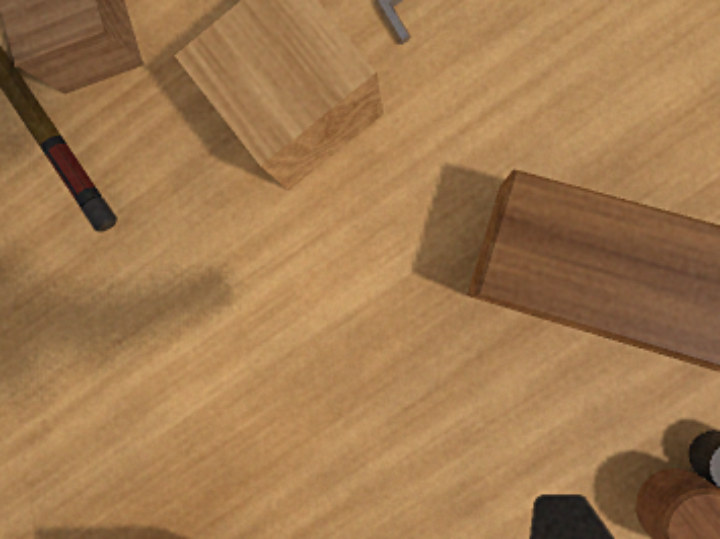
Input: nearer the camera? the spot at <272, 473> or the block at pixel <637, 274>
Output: The block at pixel <637, 274>
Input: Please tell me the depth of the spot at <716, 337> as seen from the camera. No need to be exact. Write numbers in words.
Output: Eight inches
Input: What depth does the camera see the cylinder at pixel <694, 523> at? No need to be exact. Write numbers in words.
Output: Eight inches
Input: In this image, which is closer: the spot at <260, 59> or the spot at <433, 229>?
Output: The spot at <260, 59>
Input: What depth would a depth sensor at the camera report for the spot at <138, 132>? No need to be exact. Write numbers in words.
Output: Ten inches
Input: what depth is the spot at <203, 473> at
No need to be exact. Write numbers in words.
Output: Ten inches
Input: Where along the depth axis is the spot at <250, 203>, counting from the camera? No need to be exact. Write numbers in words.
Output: Ten inches
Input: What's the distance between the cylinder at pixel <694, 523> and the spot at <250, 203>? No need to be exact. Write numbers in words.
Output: Seven inches
